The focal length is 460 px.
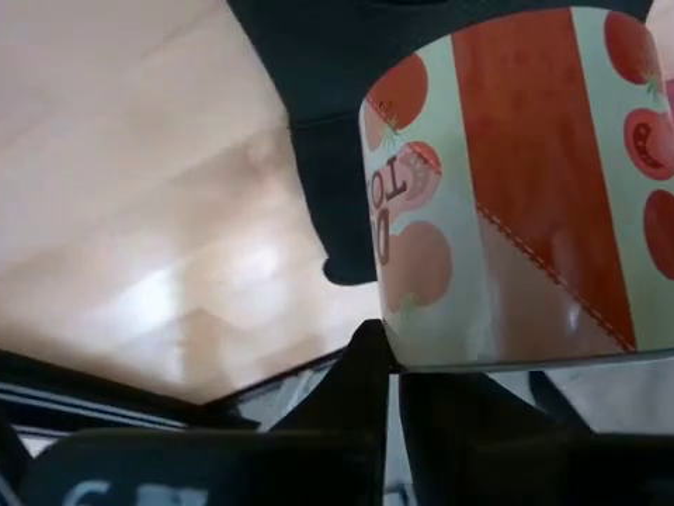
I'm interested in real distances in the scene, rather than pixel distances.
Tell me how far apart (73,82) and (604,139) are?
0.540 feet

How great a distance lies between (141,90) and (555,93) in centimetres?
14.5

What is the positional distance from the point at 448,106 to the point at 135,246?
19.8 cm

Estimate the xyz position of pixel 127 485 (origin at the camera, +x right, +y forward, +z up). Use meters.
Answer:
(-0.017, 0.036, -0.019)

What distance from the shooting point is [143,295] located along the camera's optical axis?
10.63 inches

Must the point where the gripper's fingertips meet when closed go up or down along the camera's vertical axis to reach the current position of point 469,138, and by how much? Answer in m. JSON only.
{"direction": "up", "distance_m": 0.040}

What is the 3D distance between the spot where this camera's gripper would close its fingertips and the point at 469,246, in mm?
41

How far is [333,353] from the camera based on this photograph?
0.405 metres

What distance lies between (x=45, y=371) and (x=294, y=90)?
0.865 ft

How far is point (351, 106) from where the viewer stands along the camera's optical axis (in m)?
0.177

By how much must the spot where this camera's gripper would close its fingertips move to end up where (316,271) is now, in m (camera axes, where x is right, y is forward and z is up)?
(-0.025, 0.182, 0.008)

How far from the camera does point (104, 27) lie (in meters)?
0.147

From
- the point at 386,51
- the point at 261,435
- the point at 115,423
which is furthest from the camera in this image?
the point at 115,423

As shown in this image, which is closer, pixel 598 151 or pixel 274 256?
pixel 598 151

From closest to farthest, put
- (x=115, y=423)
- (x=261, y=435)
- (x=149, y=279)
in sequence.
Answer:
(x=261, y=435), (x=149, y=279), (x=115, y=423)

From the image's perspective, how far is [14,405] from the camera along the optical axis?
0.296 metres

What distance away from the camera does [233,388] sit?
0.419 meters

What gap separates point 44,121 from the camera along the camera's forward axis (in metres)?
0.167

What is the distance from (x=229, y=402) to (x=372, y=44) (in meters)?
0.355

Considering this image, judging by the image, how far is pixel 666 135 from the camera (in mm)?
79

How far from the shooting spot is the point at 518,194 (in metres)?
0.073

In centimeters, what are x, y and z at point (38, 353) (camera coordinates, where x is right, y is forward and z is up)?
(-19.0, 29.1, -6.4)

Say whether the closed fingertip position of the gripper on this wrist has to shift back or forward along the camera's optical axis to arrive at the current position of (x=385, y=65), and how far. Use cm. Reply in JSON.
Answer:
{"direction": "forward", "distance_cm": 5.7}

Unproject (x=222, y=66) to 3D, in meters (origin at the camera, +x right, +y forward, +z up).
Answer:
(-0.041, 0.166, 0.067)

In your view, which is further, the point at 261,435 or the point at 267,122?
the point at 267,122

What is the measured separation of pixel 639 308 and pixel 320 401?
0.051 metres
